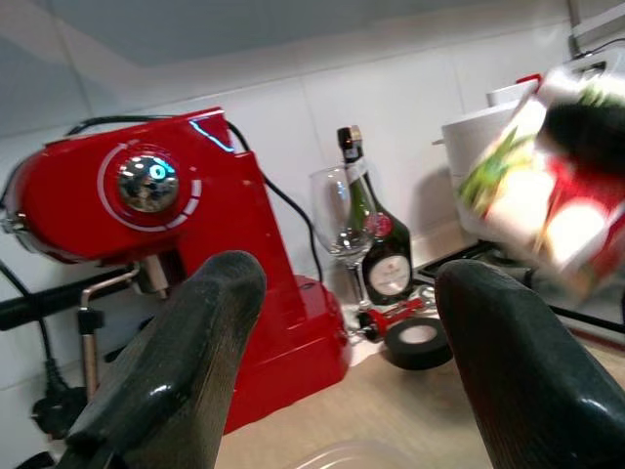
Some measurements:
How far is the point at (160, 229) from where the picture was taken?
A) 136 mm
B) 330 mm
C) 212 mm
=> B
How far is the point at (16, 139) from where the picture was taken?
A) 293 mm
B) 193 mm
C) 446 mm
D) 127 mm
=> C
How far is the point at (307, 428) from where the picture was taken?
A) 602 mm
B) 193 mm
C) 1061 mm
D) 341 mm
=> D
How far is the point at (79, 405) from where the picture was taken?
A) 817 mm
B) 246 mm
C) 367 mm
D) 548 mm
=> C
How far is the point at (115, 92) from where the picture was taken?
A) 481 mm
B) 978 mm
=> A
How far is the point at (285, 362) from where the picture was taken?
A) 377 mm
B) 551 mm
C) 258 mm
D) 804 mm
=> A
